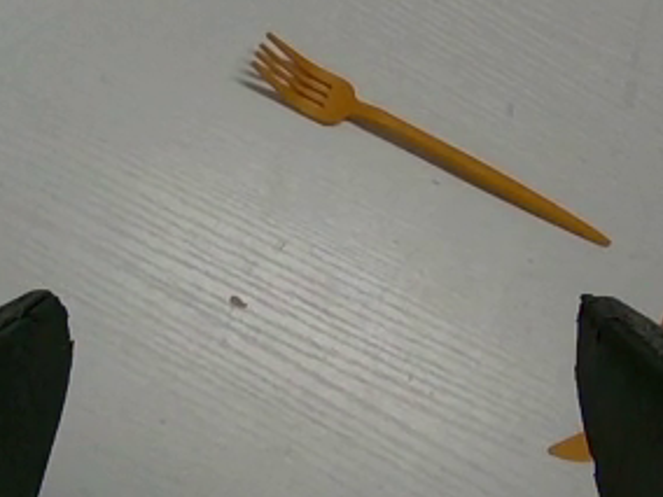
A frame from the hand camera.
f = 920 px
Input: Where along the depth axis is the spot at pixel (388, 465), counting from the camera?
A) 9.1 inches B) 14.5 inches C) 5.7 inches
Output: B) 14.5 inches
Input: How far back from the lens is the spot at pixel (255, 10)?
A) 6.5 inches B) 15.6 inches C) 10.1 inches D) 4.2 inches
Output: B) 15.6 inches
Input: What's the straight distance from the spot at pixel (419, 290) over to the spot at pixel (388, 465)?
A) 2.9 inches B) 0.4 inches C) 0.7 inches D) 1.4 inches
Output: A) 2.9 inches
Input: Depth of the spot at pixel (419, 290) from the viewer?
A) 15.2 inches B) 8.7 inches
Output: A) 15.2 inches
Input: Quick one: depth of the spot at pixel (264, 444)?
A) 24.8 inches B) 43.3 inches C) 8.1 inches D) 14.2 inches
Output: D) 14.2 inches
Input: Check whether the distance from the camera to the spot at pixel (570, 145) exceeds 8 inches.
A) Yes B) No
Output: A) Yes
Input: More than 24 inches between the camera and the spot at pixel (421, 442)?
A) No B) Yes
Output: A) No
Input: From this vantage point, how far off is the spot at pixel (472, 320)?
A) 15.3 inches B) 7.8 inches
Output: A) 15.3 inches
